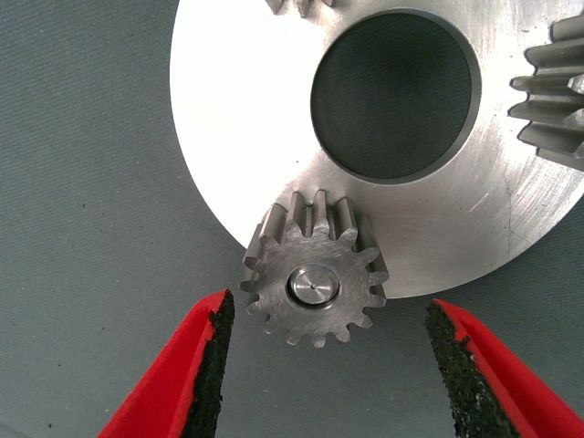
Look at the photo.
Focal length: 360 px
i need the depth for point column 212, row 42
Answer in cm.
Looks like 10.0 cm.

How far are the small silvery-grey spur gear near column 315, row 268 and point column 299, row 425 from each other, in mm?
It comes to 106 mm.

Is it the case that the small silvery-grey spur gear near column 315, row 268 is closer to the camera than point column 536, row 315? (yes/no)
Yes

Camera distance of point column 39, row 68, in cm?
About 11.2 cm.

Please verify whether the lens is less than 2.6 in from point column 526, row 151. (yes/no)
No

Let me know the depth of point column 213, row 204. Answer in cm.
Point column 213, row 204 sits about 11.8 cm away.

